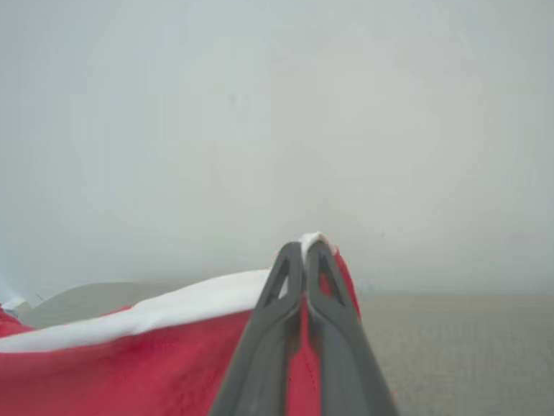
### Estimate the distance from the camera to the point at (12,105). Answer in millimetres. A rough figure will do. Tell me briefly.
Its depth is about 775 mm.

### Estimate the distance from the camera to the point at (94,305). Answer in millimetres. A rough figure will do. Tell me briefly.
Its depth is about 585 mm.

### Estimate the distance from the camera to the point at (412,157). Answer in millimetres. A rough figure will do. Tell me briefly.
Its depth is about 468 mm.

### Estimate the distance from the camera to the point at (458,61). Answer in millimetres. A rough figure will do. Tell me briefly.
Its depth is about 411 mm.

### Estimate the distance from the camera to the point at (419,73). Answer in millimetres. A rough figure will do. Tell me briefly.
Its depth is about 434 mm.

### Estimate the distance from the camera to the point at (116,192). Answer in millimetres. A rough figure will do. Tell me briefly.
Its depth is about 732 mm.

